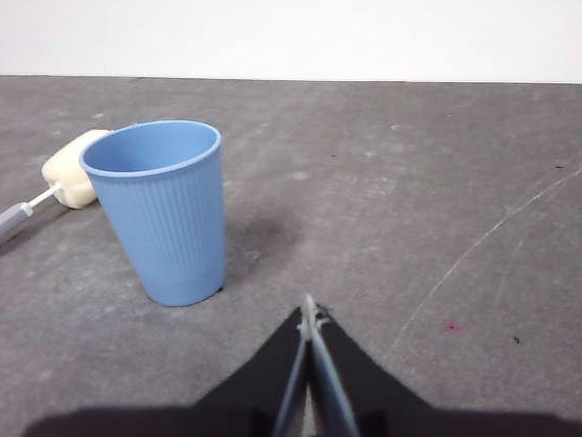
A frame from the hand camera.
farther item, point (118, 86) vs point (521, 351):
Point (118, 86).
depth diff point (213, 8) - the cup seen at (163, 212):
0.474 m.
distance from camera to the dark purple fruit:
No dark purple fruit visible.
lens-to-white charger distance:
White charger not found.
